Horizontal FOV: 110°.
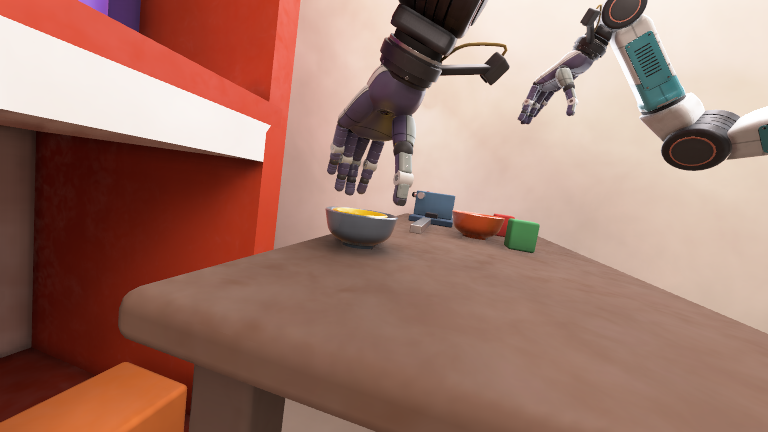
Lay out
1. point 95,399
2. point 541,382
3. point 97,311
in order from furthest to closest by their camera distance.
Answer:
point 97,311, point 95,399, point 541,382

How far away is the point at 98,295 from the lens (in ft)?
2.113

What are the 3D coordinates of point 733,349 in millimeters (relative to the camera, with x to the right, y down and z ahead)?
(264, 101, 204)

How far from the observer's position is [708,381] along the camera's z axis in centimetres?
15.3

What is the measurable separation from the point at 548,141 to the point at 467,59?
1.473 feet

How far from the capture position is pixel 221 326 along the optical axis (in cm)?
14.5

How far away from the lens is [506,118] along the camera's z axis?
3.432 feet

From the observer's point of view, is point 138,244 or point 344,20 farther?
point 344,20

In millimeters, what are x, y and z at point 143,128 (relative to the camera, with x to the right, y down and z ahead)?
(-278, -101, 311)

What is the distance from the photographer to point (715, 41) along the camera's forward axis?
87.9cm

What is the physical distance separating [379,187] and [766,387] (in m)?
1.084

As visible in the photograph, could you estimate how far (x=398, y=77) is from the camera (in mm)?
263

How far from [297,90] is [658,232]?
1544mm

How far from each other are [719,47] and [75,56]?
1.565 m

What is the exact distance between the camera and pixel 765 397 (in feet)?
0.477

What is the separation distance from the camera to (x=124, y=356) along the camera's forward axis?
633 millimetres

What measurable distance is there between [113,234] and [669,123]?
4.064 feet

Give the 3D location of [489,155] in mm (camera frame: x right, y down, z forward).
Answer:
(418, -240, 1069)

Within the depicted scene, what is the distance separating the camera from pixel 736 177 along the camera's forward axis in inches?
34.83

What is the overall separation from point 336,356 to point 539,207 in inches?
43.34

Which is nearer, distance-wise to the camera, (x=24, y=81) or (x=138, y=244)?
(x=24, y=81)

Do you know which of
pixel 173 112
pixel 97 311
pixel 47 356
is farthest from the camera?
pixel 47 356
